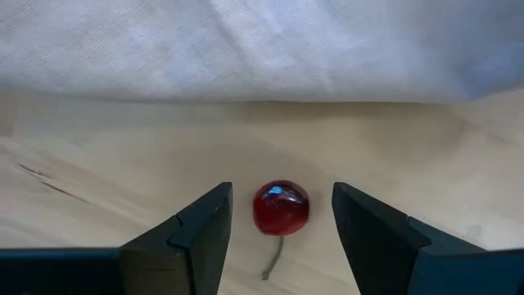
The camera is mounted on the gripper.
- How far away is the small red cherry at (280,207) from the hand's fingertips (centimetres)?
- The gap is 0.7 cm.
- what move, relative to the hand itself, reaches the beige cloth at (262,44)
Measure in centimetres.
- To get to the beige cloth at (262,44): 1.1 cm to the left, 5.8 cm up and 0.1 cm back.
